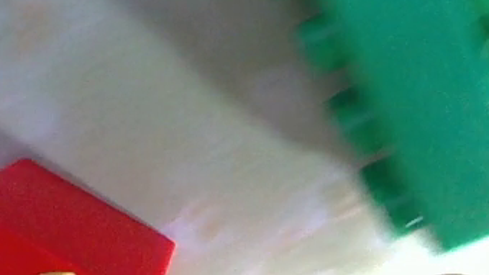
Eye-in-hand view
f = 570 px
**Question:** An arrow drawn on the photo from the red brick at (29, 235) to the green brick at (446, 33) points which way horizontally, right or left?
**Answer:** Right.

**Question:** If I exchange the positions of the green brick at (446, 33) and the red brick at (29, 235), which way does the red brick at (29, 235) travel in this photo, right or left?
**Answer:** Right.

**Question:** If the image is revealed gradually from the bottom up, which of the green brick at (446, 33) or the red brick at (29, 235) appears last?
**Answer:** The green brick.

